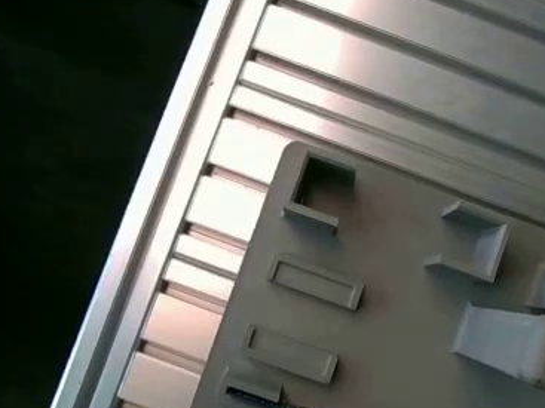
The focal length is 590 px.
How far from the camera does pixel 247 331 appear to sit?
351 mm

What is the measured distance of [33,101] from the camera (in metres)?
1.26

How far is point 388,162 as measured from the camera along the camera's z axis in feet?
1.24

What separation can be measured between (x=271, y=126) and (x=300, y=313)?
0.12 meters

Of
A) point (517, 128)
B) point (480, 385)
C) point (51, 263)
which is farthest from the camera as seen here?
point (51, 263)

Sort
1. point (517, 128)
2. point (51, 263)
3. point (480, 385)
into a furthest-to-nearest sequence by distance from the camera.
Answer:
1. point (51, 263)
2. point (517, 128)
3. point (480, 385)

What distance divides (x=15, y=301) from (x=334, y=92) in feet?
3.35

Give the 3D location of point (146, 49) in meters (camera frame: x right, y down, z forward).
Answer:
(-0.257, -0.314, 1.260)

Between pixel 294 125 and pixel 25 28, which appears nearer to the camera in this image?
pixel 294 125

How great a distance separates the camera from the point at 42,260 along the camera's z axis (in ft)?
3.97

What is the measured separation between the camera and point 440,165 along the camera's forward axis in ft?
1.24

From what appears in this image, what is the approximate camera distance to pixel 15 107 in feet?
4.13

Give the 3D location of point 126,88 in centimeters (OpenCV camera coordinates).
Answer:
(-29.5, -23.4, 125.1)

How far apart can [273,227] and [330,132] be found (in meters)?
0.07

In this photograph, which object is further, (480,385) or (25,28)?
(25,28)

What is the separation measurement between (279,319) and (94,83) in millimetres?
1018

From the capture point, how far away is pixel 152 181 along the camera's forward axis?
385 mm

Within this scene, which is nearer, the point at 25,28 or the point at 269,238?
the point at 269,238

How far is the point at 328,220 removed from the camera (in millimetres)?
330

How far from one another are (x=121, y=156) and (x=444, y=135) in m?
0.95

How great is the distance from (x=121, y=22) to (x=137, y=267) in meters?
1.00

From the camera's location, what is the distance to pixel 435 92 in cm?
38.4

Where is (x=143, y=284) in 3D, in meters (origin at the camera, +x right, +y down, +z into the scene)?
(-0.082, 0.051, 0.377)
